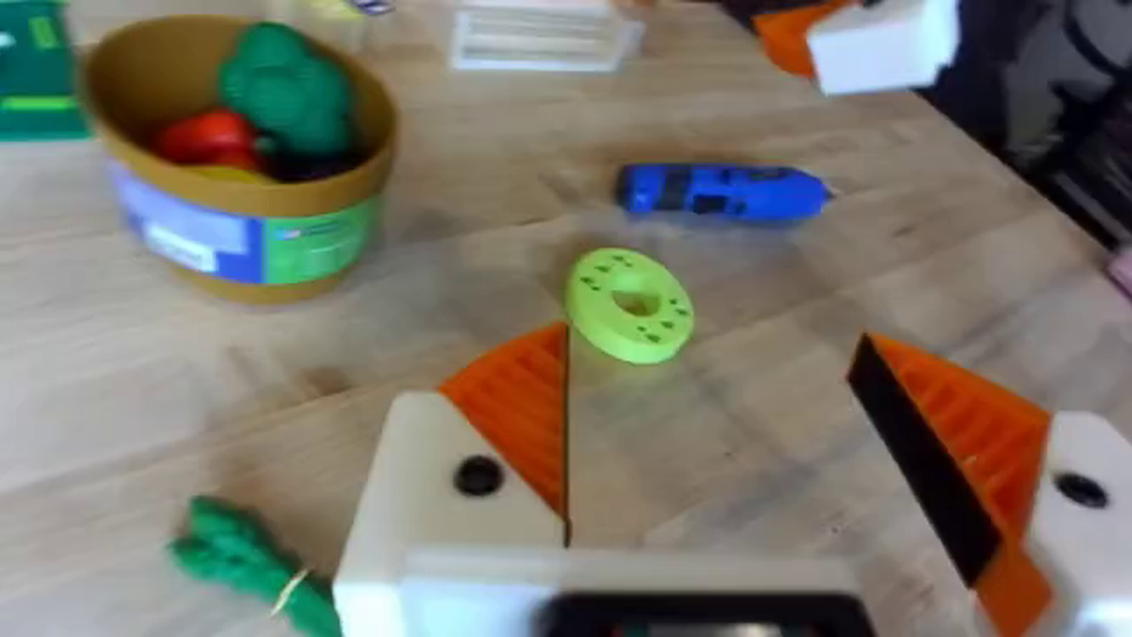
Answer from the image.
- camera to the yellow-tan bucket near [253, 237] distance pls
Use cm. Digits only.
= 30.7
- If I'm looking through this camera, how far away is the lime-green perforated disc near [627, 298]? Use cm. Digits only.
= 45.6
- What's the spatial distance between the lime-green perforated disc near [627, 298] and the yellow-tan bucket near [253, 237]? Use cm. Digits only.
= 24.5
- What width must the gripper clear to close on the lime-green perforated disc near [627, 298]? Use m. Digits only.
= 0.090
